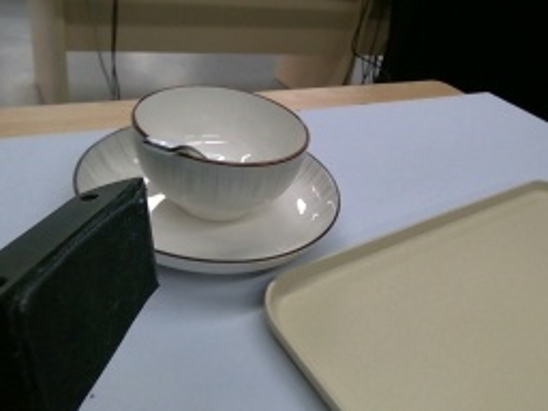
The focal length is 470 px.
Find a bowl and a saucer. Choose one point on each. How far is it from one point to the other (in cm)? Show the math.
Bowl: pixel (238, 133), depth ≈ 35.9 cm
Saucer: pixel (249, 245), depth ≈ 31.4 cm
Offset in the image plane ≈ 8.2 cm
Depth offset = 35.9 - 31.4 = 4.5 cm
Straight-line distance = √(offset in the image plane² + depth offset²) = √(8.2² + 4.5²) = 9.4 cm
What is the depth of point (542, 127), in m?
0.687
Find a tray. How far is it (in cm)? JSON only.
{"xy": [461, 337], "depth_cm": 29.3}
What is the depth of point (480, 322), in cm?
30.9
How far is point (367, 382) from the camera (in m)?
0.248
